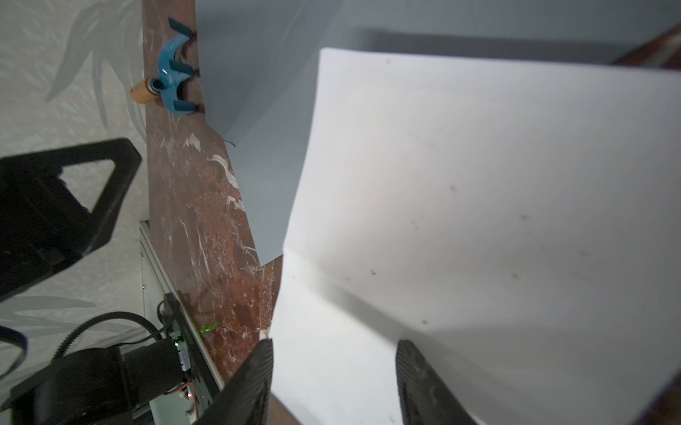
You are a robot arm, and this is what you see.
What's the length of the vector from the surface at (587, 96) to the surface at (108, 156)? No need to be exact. Somewhere around 21 cm.
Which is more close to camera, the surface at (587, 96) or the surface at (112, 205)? The surface at (587, 96), it seems.
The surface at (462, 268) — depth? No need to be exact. Roughly 8 cm from the viewpoint.
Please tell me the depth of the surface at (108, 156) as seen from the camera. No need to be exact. About 14 cm from the camera.
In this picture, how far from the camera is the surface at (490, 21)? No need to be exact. About 7 cm from the camera.
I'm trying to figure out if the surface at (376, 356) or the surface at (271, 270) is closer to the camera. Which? That's the surface at (376, 356).
